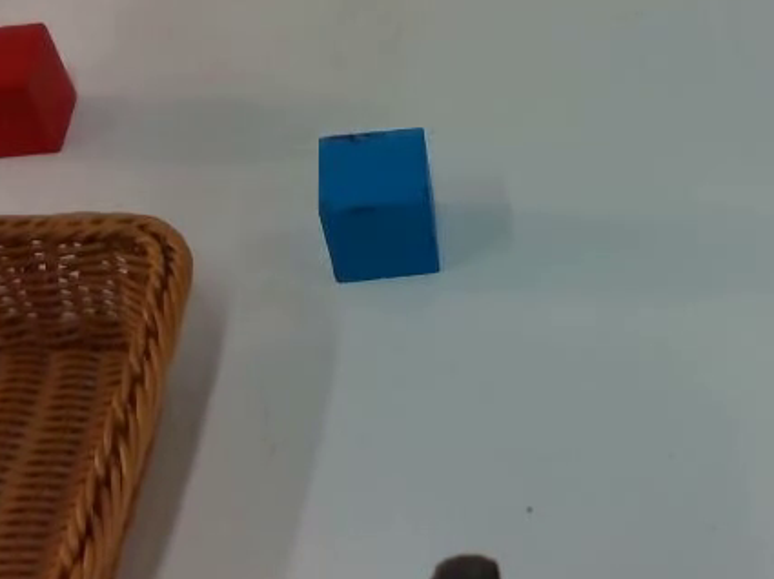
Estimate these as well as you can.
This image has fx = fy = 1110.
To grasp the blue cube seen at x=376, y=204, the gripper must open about 5.1 cm.
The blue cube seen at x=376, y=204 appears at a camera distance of 49.1 cm.
